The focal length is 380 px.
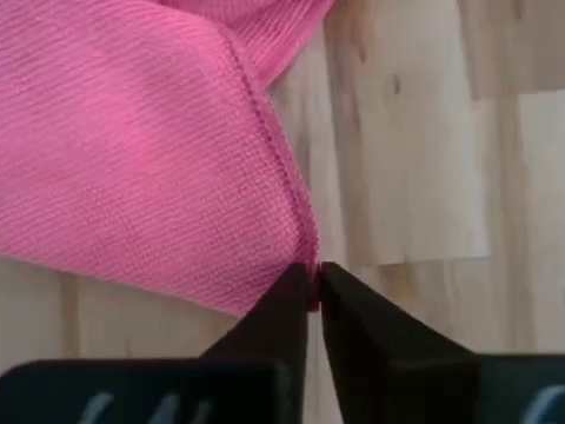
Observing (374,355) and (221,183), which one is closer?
(374,355)

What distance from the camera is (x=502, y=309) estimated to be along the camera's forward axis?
0.374 ft

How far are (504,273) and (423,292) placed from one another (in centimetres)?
2.5

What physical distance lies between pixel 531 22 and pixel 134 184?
13.4 cm

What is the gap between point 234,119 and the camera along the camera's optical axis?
112 millimetres

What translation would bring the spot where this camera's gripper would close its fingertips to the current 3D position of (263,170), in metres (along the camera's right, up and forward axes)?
(-0.016, 0.031, 0.002)

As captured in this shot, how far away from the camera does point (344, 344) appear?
79 millimetres

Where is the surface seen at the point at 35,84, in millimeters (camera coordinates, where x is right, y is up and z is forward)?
(-73, 38, 111)

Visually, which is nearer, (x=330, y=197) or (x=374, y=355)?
(x=374, y=355)

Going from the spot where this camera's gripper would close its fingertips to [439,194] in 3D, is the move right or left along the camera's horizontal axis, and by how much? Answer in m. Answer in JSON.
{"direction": "right", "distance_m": 0.039}

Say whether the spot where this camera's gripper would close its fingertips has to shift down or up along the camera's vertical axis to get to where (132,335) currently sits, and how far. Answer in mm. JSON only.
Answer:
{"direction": "down", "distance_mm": 20}

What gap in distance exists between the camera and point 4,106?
0.111m

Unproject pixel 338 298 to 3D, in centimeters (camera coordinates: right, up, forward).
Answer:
(1.2, -1.9, 8.2)

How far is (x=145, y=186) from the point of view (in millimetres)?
114

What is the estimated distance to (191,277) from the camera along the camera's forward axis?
0.370 feet

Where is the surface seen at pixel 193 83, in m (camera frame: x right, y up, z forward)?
(-0.026, 0.038, 0.112)

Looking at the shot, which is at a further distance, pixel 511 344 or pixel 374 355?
pixel 511 344

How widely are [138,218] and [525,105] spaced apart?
124 mm

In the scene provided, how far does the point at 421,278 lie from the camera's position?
116 mm

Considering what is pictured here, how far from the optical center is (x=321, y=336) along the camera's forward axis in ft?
0.383

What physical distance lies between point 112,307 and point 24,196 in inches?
1.70

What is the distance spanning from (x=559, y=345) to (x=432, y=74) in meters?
0.090

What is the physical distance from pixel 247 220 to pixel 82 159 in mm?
53

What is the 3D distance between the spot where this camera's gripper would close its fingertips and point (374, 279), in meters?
0.020

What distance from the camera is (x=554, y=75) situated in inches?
4.68
